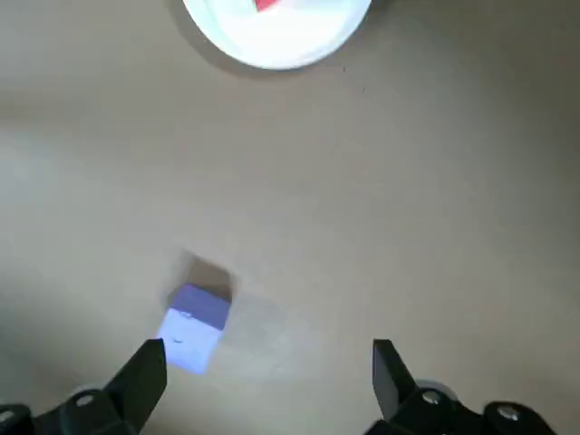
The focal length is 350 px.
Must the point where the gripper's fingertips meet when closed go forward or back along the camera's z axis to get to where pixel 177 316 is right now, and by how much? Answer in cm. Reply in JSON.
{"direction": "forward", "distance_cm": 18.7}

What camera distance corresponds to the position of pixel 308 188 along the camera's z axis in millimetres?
381

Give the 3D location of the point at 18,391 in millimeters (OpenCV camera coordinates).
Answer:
(-335, 211, 429)

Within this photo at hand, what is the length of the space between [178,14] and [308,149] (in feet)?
0.59

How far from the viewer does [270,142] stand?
369 mm

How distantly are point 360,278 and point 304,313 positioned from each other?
77 mm

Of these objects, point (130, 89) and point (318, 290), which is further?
point (318, 290)

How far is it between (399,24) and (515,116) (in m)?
0.16

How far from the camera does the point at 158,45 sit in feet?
1.13

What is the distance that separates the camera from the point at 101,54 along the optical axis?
34.4 centimetres

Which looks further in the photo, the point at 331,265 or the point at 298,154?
the point at 331,265

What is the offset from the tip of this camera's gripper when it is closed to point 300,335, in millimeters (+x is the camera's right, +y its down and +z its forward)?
(20, 86, 268)

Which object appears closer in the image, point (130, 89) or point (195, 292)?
point (130, 89)

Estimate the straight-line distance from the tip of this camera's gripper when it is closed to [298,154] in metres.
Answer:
0.25

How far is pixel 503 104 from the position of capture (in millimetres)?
366

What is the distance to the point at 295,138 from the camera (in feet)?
1.21

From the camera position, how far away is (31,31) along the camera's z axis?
33.8cm

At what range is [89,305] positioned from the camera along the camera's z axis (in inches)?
16.00

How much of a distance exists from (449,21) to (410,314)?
1.050 feet

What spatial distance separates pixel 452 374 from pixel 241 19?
0.47 meters

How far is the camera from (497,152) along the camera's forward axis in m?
0.38

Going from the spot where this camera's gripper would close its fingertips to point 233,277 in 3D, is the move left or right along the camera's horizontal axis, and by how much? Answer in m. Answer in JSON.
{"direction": "left", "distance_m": 0.058}

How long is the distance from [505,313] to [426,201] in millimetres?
176

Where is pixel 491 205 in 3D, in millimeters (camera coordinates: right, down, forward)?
(225, -16, 391)

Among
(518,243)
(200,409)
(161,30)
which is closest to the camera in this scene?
(161,30)

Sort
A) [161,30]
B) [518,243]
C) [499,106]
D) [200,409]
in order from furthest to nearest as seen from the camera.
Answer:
[200,409] > [518,243] > [499,106] > [161,30]

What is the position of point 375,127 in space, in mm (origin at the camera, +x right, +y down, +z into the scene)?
(89, -96, 368)
